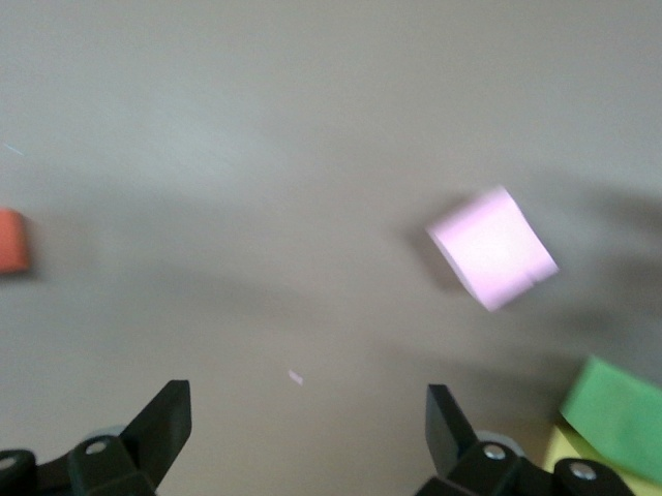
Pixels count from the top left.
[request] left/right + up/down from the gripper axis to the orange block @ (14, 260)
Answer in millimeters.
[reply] Move the gripper 313 mm to the left and 33 mm up.
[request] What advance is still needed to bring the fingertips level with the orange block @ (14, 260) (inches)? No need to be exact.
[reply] Something like 9 in.
